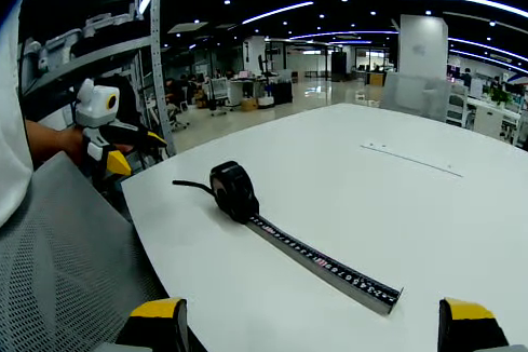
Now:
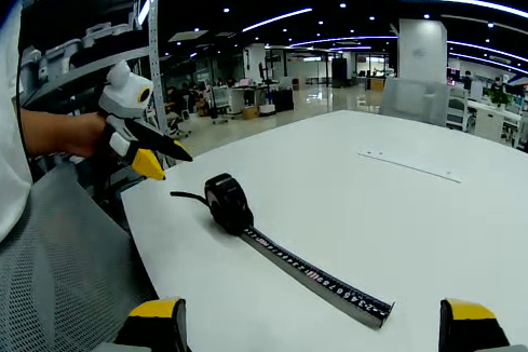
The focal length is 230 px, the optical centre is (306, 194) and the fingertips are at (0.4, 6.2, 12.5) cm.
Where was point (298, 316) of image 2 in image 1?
[307, 303]
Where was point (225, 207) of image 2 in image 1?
[231, 195]
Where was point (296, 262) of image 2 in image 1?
[304, 250]
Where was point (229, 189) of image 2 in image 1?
[236, 176]
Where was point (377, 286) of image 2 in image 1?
[384, 274]
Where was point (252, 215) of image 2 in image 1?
[257, 203]
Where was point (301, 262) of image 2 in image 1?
[309, 250]
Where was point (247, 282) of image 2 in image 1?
[254, 269]
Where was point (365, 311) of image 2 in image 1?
[374, 297]
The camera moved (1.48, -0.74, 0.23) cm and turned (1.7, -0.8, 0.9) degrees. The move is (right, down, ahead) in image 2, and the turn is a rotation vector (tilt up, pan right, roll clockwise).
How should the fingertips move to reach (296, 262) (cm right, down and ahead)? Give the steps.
In image 1: (304, 250)
Lens distortion: too large to triangulate
Estimated depth ~ 28.2 cm
Right of the camera ~ -1.3 cm
Down from the camera ~ 8.6 cm
From the fingertips = (right, down, depth) - fingertips = (-1.3, 8.6, 28.2) - (0.4, 6.2, 12.5) = (-1.7, 2.4, 15.7) cm
Would the fingertips close on that exact spot? no
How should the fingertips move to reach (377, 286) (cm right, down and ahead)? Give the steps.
In image 1: (384, 274)
Lens distortion: noticeable, but triangulation still works here
Without the rotation = (384, 274) rotated by (-1.7, 0.8, -0.9) degrees = (390, 281)
Parallax in x = 390 - 377 = 13 px
Pixels from centre = 390 - 306 = 84 px
Depth = (focal length * move right - pixels from centre * move ahead) / parallax = (230 * 1.48 - 84 * 0.23) / 13 = (340.4 - 19.32) / 13 = 321.08 / 13 = 24.7 cm
Right of the camera ~ 8.3 cm
Down from the camera ~ 10.8 cm
From the fingertips = (right, down, depth) - fingertips = (8.3, 10.8, 24.7) - (0.4, 6.2, 12.5) = (7.9, 4.6, 12.2) cm
Would the fingertips close on that exact spot? no
